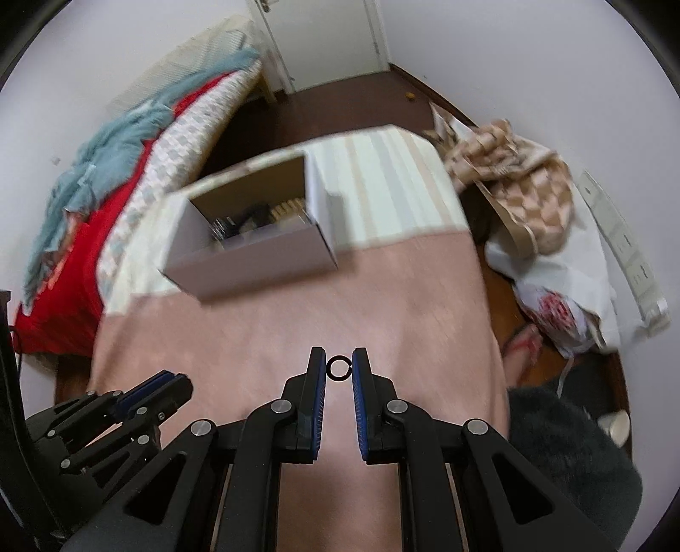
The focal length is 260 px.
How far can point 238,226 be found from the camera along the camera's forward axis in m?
0.306

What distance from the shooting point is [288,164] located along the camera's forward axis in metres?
0.276

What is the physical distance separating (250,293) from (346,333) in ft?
0.385

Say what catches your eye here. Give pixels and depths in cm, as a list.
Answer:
- box (250, 263): 24.3 cm
- sandal (525, 344): 48.9 cm

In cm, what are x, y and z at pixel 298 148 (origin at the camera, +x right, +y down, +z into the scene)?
(-6.6, -23.5, 39.2)

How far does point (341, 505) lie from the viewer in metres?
0.155

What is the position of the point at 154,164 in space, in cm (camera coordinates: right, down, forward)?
(-52.8, -35.8, 55.6)

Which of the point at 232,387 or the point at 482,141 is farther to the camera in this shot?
the point at 482,141

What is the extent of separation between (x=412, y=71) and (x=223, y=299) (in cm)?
196.6

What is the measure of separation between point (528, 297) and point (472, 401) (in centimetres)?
49.5

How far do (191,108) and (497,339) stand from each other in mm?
1412

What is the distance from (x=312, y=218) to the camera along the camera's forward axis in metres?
0.205

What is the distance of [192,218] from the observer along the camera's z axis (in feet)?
0.973

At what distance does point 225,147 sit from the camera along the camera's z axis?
4.898ft

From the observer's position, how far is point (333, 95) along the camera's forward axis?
154.0 cm

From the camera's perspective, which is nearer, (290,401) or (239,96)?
(290,401)

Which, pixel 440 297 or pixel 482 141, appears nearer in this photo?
pixel 440 297

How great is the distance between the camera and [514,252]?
548 mm
